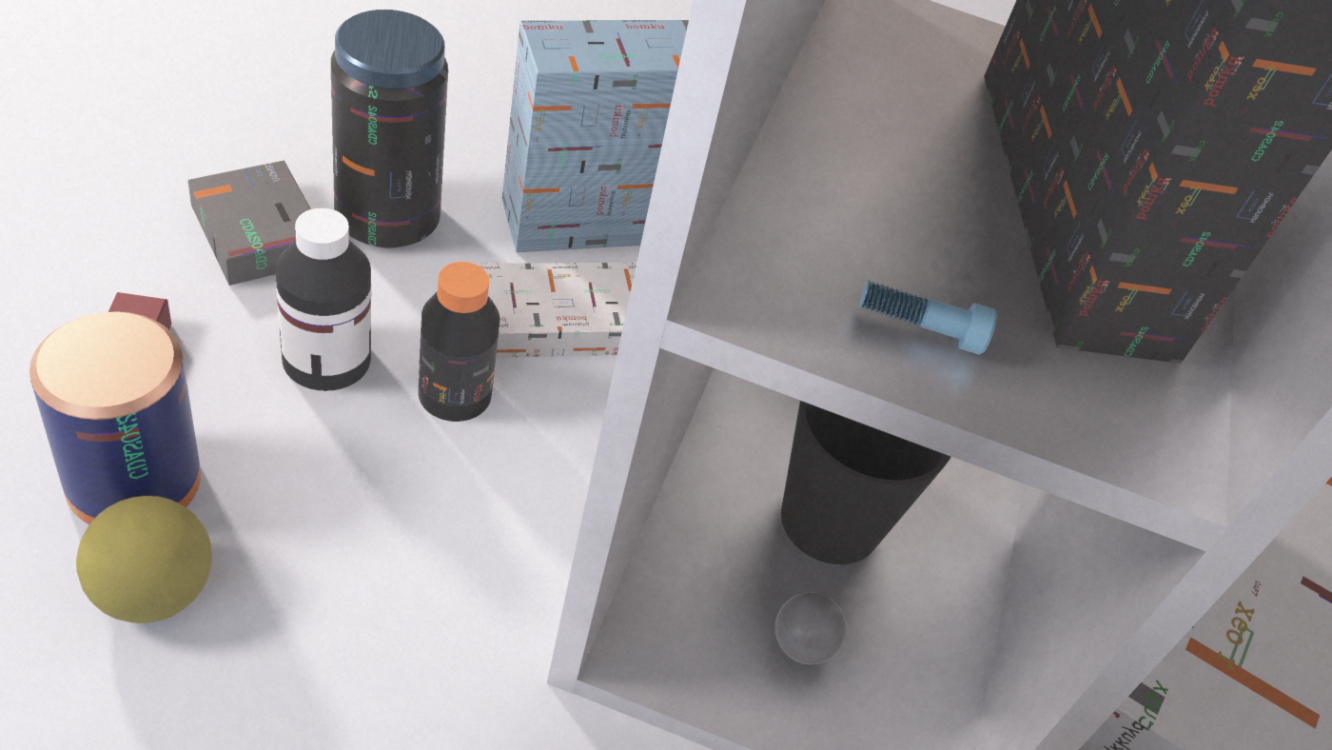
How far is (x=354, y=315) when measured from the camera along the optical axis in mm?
779

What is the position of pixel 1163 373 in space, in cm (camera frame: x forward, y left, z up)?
(51.5, -20.0, 0.1)

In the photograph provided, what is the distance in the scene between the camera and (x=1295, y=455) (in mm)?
434

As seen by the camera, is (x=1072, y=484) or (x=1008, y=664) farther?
(x=1008, y=664)

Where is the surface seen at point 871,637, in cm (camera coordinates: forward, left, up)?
(74.7, -12.0, -15.2)

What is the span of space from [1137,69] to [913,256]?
114mm

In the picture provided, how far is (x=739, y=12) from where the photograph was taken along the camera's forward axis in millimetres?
388

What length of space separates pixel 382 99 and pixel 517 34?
1.072ft

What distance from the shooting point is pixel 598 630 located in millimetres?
719

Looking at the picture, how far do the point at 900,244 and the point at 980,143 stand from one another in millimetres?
92

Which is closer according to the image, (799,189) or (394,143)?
(799,189)

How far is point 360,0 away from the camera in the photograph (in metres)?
1.10

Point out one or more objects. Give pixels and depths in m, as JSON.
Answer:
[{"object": "ball", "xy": [811, 628], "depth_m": 0.700}, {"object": "cup", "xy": [845, 498], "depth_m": 0.714}]

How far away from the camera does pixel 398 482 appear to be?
2.560 feet

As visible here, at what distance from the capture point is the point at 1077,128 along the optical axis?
519 millimetres

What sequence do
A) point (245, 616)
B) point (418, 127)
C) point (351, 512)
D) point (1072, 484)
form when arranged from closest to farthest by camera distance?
point (1072, 484) → point (245, 616) → point (351, 512) → point (418, 127)

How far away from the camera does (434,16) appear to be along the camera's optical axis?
1104 mm

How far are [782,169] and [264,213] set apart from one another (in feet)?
1.49
